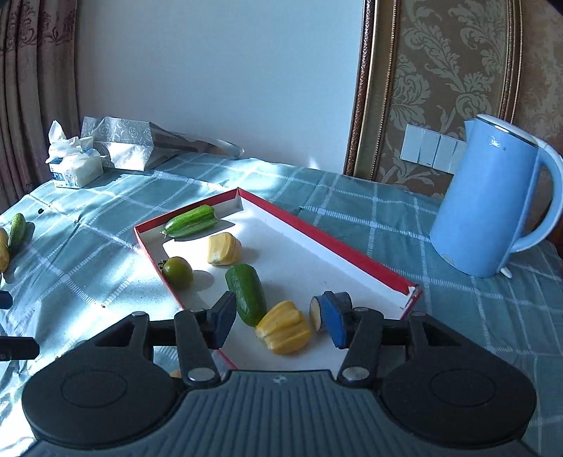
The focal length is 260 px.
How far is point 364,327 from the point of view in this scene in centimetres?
7.9

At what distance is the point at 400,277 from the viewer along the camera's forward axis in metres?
0.268

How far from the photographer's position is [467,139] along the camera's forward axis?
1.044 feet

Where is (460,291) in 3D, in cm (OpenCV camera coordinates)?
(25.3, 8.1, 29.7)

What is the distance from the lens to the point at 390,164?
590mm

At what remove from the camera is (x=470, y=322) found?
0.254m

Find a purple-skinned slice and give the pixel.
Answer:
(316, 310)

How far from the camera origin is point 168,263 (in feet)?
0.901

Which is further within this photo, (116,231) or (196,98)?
(196,98)

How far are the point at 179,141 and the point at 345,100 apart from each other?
426 millimetres

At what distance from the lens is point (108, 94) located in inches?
32.30

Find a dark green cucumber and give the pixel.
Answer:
(246, 293)

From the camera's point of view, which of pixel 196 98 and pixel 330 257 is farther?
pixel 196 98

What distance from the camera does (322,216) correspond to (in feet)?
1.407

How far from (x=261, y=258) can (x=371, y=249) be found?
0.159 meters

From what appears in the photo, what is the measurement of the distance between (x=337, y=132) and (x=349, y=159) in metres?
0.079

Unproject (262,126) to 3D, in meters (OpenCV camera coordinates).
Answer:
(-0.044, -0.297, 0.690)

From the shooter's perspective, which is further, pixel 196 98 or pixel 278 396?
pixel 196 98

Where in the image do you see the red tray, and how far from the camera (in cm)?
[327, 243], 33.1 cm

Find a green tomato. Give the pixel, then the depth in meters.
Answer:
(178, 272), 0.270 meters

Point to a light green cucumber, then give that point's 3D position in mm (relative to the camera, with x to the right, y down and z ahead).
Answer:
(192, 220), at (-120, -18, 354)

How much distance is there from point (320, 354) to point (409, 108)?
552 mm
